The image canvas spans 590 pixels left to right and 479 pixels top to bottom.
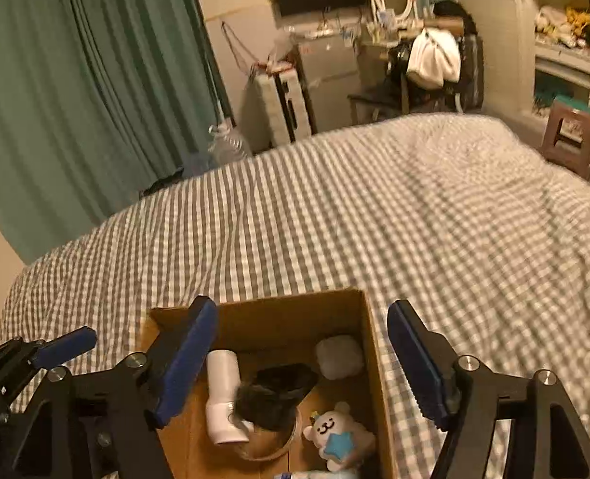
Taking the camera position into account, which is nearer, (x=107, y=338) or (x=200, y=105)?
(x=107, y=338)

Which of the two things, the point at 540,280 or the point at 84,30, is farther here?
the point at 84,30

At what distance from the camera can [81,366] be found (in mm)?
366

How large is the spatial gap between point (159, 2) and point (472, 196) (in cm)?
235.7

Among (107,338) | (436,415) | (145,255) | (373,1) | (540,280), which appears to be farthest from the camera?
(373,1)

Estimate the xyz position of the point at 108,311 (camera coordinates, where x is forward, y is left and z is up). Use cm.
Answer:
(44.8, 33.5, -13.3)

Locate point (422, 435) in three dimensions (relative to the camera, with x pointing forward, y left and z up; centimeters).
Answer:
(22.6, -12.2, -19.4)

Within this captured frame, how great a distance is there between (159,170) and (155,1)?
1396mm

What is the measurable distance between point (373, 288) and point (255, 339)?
0.160m

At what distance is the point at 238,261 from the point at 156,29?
2.164 meters

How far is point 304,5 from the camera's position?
1709 millimetres

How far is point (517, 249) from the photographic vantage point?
35.2cm

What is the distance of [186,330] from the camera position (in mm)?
99

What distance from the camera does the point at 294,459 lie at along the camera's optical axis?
0.240 m

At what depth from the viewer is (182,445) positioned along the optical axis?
0.255 meters

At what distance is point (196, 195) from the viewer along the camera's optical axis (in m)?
0.604

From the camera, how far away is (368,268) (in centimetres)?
38.6

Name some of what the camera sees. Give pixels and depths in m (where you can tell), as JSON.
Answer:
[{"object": "small plush bear", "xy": [340, 435], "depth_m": 0.214}, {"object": "grey checked bedcover", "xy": [448, 214], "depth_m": 0.430}, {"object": "open cardboard box", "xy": [376, 382]}, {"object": "black cup", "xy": [277, 392]}, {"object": "white bottle", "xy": [222, 397], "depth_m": 0.238}, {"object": "round bowl", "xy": [272, 445], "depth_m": 0.253}]
